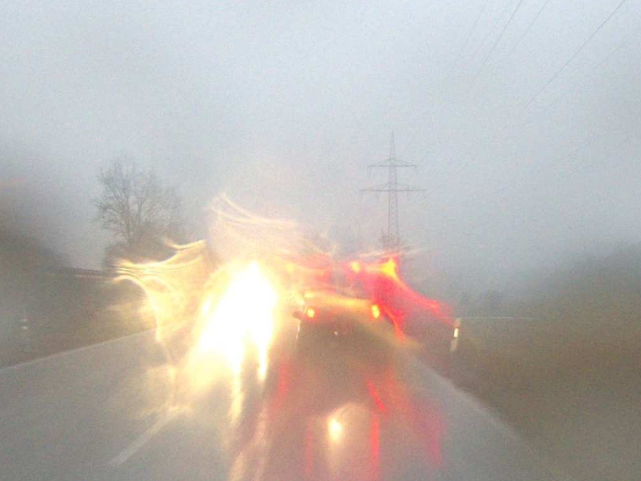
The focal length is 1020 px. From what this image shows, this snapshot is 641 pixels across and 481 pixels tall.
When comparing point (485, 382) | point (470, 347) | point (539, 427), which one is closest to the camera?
point (539, 427)

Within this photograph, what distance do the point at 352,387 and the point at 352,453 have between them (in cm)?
104

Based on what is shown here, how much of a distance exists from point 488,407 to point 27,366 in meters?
12.5

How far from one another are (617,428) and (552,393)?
8.97 feet

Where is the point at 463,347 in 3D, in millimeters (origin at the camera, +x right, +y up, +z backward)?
(3229, -2302, -22886)

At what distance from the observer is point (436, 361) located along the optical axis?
22979mm

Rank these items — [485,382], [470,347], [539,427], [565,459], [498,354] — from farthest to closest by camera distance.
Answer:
[470,347], [498,354], [485,382], [539,427], [565,459]

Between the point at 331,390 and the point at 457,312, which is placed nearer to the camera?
the point at 331,390

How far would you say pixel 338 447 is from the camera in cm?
1701

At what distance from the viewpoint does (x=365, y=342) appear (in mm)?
17210

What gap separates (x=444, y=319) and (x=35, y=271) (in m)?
9.13

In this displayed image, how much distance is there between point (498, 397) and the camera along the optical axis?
1465cm

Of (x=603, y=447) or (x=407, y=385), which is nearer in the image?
(x=603, y=447)

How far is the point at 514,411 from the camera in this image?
12.5m

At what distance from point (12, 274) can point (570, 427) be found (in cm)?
1517

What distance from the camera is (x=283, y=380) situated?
17.0m

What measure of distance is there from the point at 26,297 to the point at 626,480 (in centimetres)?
1697

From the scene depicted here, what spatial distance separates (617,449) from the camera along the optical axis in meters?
9.22

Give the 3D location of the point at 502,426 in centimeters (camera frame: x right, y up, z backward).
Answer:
(211, -206, -1170)

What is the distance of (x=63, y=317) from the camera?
74.7ft

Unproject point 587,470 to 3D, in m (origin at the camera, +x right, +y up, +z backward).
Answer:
(2.33, -1.91, -8.78)

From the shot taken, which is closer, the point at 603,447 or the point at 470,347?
the point at 603,447

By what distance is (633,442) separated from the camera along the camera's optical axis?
374 inches
